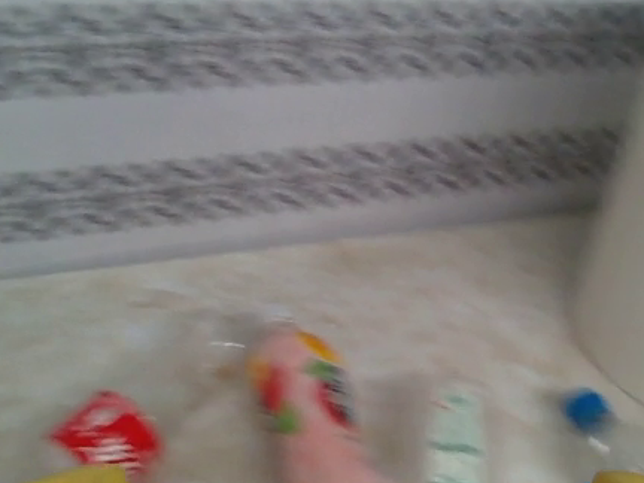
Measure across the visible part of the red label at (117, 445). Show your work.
Real size ~ 5.5 cm
Opposite edges: (81, 409), (143, 471)
Size in the image = sqrt((143 - 81)**2 + (471 - 409)**2) = 88 px
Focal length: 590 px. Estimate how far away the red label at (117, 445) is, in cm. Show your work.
Distance from the camera = focal length * real size / size in the image = 590 * 5.5 / 88 = 36.9 cm
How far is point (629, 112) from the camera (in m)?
0.66
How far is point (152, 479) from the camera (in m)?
0.40
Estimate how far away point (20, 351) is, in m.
0.48
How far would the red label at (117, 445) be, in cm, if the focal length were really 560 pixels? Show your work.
Distance from the camera = focal length * real size / size in the image = 560 * 5.5 / 88 = 35.0 cm
